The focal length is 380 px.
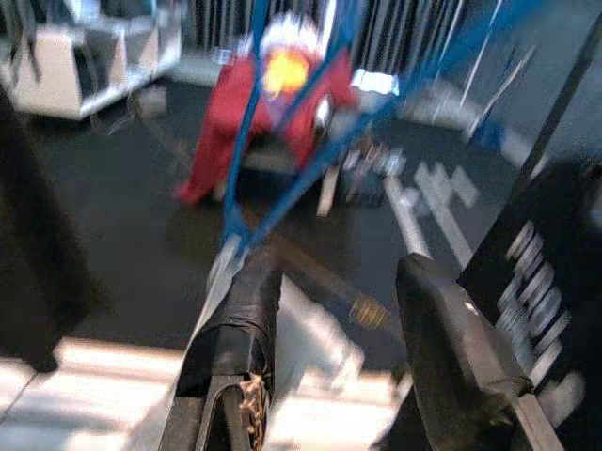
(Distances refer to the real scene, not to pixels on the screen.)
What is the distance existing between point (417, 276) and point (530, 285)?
0.415m

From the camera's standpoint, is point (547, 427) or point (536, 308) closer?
point (547, 427)

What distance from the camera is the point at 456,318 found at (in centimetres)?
7.2

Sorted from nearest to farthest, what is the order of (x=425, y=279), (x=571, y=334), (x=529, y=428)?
(x=529, y=428), (x=425, y=279), (x=571, y=334)

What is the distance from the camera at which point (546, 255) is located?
0.414 meters

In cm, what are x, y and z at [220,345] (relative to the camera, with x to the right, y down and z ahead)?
(-1.4, 2.1, 6.5)

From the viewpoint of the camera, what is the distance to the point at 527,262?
44.0 centimetres

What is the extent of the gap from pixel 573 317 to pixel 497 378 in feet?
1.207

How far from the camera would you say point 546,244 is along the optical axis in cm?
41.7

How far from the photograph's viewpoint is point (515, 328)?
425mm

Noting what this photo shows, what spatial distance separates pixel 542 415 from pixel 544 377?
14.78 inches

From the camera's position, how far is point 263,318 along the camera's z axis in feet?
0.234

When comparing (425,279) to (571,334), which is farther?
(571,334)

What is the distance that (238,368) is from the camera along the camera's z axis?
0.209ft

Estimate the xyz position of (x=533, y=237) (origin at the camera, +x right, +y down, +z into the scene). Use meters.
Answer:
(0.271, 0.018, 0.440)

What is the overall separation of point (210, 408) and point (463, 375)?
4.3cm

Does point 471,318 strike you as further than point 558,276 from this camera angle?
No

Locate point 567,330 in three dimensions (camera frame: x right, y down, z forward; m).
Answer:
(0.248, 0.101, 0.351)

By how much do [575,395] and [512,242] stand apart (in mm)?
200

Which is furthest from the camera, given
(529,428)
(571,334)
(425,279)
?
(571,334)

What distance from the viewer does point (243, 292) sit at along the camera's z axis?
0.080 metres

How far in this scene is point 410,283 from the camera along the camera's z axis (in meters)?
0.087
